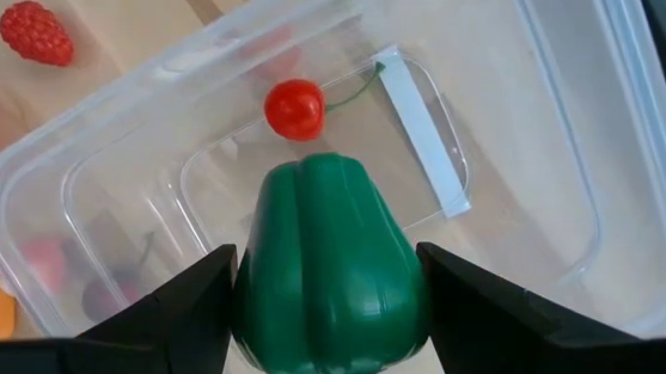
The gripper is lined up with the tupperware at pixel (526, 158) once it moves four inches to the right and zero inches up.
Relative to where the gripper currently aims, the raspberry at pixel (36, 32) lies five inches to the left and two inches up.
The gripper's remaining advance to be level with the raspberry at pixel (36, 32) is three inches.
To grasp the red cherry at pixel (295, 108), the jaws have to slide left.
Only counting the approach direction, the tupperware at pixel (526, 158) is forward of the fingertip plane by three inches.
